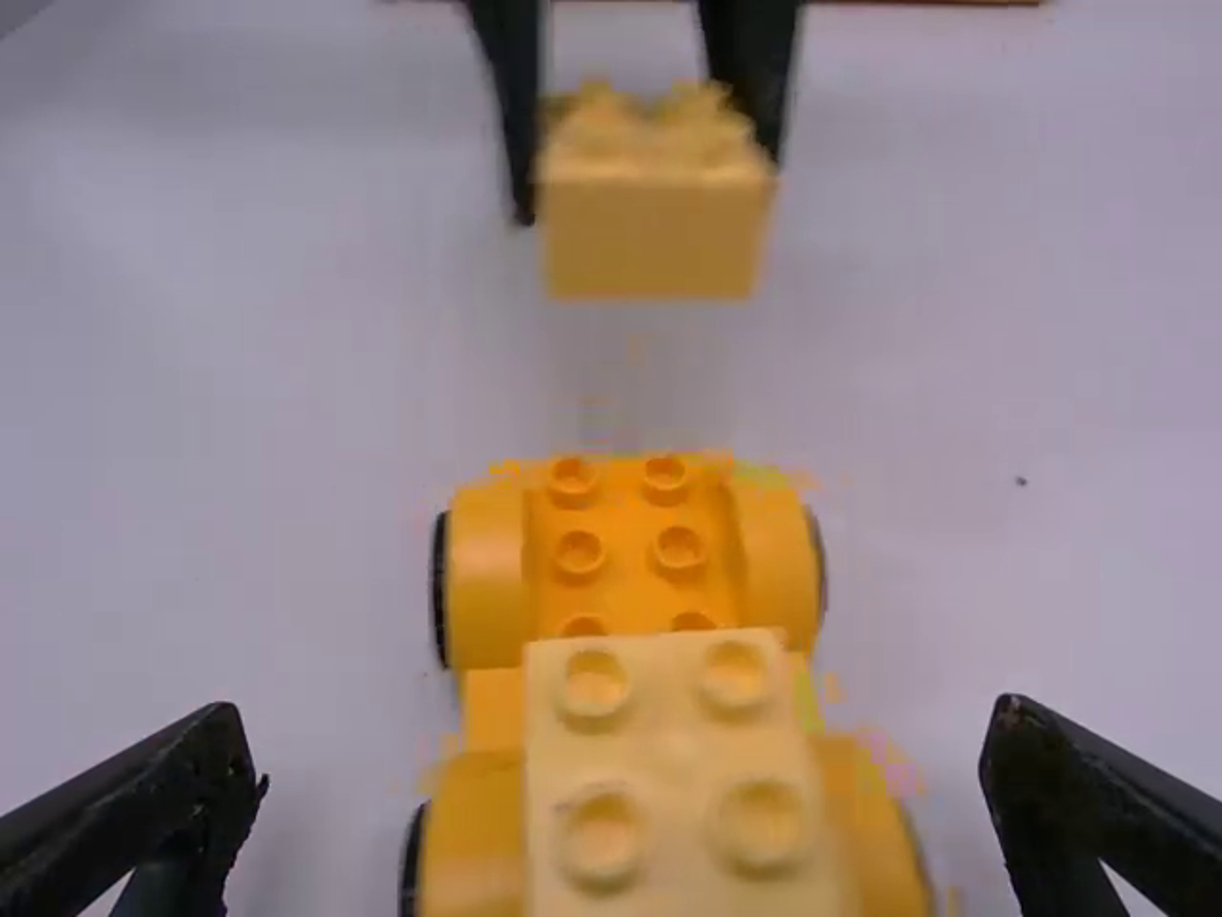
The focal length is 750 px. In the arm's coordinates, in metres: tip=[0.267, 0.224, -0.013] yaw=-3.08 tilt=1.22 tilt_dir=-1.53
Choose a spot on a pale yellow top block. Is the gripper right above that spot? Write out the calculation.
Pale yellow top block: at (673, 774)
Going straight down, the gripper lands at: (618, 742)
Gap right in the picture: about 0.004 m
Gap up in the picture: about -0.008 m
Picture right, in the arm's axes = (cos(yaw), sin(yaw)) = (cos(-3.08), sin(-3.08)) = (-0.998, -0.062)
Picture up, in the arm's axes = (-sin(yaw), cos(yaw)) = (0.062, -0.998)
Move = gap right * picture right + gap up * picture up = 0.004 * (-0.998, -0.062) + (-0.008) * (0.062, -0.998) = (-0.004, 0.008) m
New position = tip + move = (0.267, 0.224) + (-0.004, 0.008) = (0.263, 0.232) m
Length of the move = sqrt((-0.004)^2 + 0.008^2) = 0.009 m
Lined up (within 0.02 m)? 0.009 < 0.02, so yes
